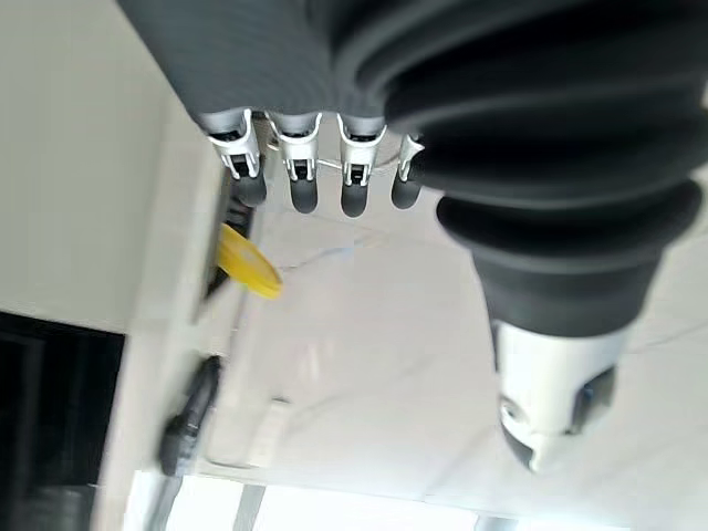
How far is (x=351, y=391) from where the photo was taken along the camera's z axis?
994 mm

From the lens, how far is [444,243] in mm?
918

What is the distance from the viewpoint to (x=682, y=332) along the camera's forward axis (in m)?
1.01

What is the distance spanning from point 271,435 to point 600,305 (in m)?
1.06

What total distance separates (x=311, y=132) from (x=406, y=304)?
2.749 feet

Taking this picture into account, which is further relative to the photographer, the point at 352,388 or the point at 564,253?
the point at 352,388

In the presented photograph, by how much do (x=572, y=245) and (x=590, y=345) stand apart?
2.8 cm

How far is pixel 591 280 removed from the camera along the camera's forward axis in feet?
0.21

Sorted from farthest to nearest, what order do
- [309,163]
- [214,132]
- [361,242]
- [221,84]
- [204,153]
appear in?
[361,242] → [204,153] → [309,163] → [214,132] → [221,84]

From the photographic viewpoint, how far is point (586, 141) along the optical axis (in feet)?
0.17

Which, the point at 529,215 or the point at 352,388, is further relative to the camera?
the point at 352,388

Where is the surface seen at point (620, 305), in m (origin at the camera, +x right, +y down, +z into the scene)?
(0.053, 0.004, 0.069)

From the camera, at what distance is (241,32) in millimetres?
62

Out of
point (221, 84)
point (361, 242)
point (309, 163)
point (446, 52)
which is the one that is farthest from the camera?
point (361, 242)

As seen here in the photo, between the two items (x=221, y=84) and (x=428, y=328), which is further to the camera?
(x=428, y=328)

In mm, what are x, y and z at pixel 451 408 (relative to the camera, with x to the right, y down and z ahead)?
(283, 374, 1039)

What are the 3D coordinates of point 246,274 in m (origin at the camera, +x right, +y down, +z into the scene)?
(-0.171, -0.015, 0.530)

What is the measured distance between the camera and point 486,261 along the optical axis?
0.07 metres

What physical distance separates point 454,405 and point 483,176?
108.4 centimetres

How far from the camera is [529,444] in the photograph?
0.10 meters

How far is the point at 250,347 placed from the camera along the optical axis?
36.79 inches

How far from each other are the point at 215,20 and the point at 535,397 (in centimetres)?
10.9

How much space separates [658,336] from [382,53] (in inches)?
51.17
